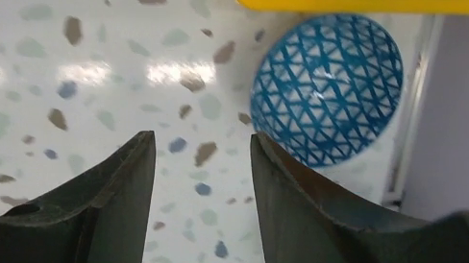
Input: If this photo were cut into a left photo and a right photo, which one, right or left, would the blue patterned bowl located at [326, 93] mostly be missing from?
[A] right [B] left
Output: B
Input: If this photo were mirrored side-to-side, on which side of centre would the blue patterned bowl located at [326, 93] be: right or left?
[A] left [B] right
Output: A
